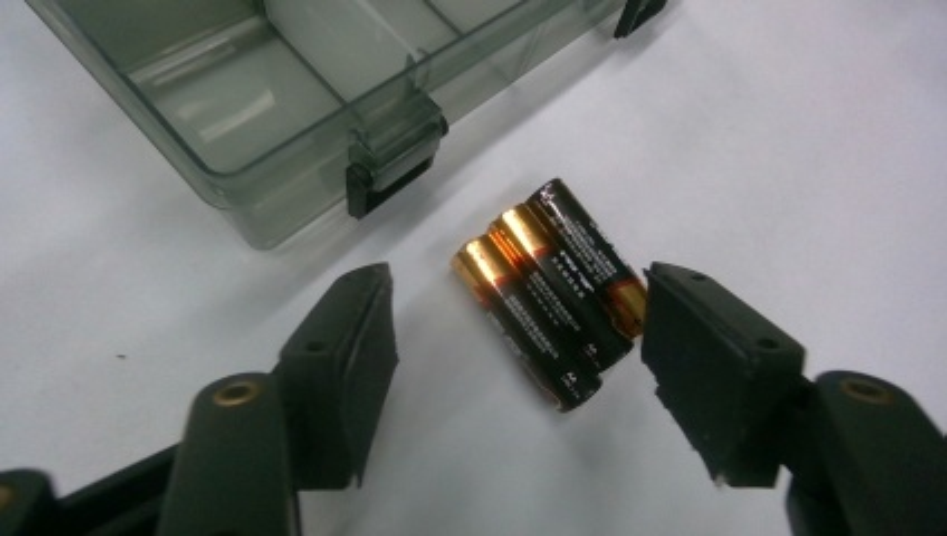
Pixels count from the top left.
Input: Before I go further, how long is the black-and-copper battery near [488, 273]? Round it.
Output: ~2 inches
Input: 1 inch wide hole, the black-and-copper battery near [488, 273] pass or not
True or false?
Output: true
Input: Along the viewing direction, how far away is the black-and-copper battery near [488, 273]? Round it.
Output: ~5 inches
